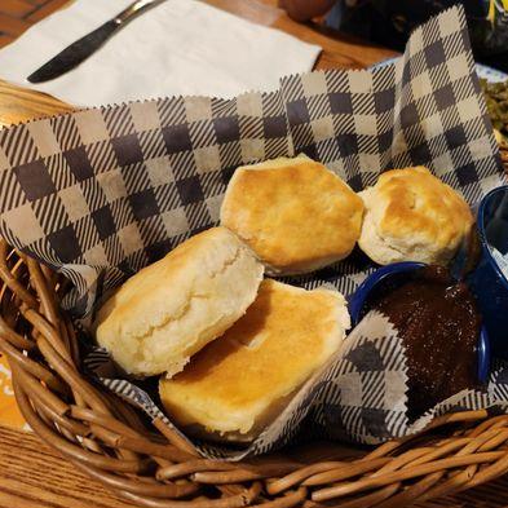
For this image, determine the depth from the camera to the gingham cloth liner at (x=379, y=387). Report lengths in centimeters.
It's about 24 cm away.

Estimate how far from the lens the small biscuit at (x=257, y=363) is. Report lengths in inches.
It's about 10 in away.

